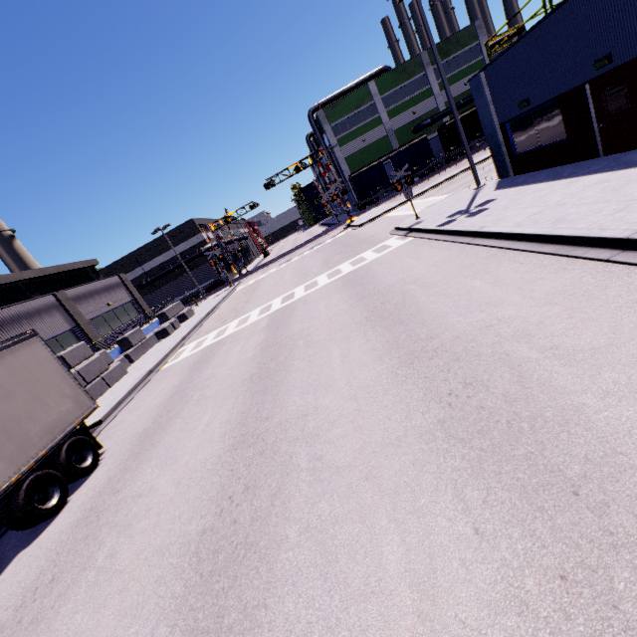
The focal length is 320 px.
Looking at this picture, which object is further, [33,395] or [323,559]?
[33,395]

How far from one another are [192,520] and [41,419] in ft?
19.2

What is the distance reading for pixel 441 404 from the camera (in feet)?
15.1

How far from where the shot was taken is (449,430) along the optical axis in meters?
4.12

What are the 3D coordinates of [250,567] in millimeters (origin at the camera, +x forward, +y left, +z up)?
(3742, 801, -2929)

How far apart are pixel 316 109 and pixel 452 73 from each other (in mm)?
19756

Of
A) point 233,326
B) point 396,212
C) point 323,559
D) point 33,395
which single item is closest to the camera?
point 323,559

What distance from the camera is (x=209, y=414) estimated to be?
328 inches

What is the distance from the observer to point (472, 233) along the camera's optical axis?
10.7 metres

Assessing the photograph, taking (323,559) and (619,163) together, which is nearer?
(323,559)

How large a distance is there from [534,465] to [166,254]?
5452 cm

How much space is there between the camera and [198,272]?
4619 centimetres

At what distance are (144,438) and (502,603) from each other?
9.23m

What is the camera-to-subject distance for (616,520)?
8.32 ft

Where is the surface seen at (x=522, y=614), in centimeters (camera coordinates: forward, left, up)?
(232, -149, -216)

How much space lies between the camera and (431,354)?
19.2 feet

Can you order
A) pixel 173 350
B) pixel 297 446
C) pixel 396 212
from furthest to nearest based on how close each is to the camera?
1. pixel 396 212
2. pixel 173 350
3. pixel 297 446

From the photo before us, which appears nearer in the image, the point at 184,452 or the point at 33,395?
the point at 184,452

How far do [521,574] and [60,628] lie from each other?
583cm

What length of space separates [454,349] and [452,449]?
86.9 inches

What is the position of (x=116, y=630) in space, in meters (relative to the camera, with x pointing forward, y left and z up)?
(3.86, 2.44, -3.78)

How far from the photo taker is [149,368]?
54.6 ft

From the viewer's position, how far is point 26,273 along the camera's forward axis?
29.1 metres
